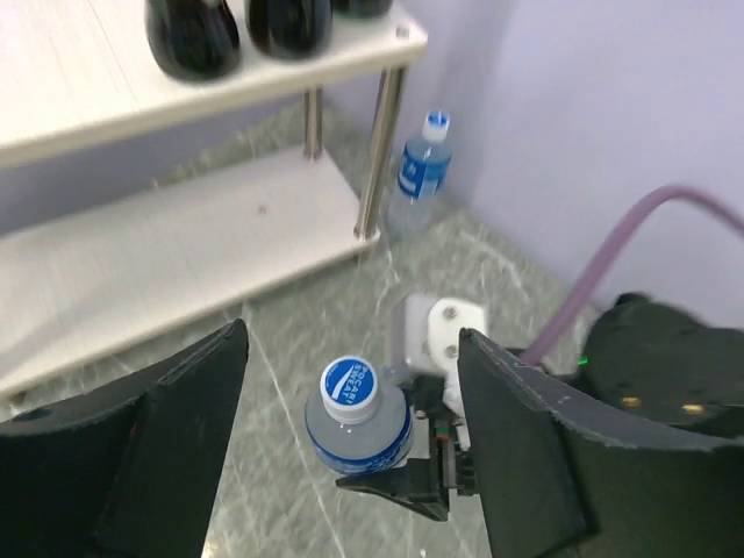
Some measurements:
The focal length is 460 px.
TCP to the metal leg at x=391, y=80 along tool axis (centimetres)	31.9
the metal leg at x=391, y=80 left or right of hand	right
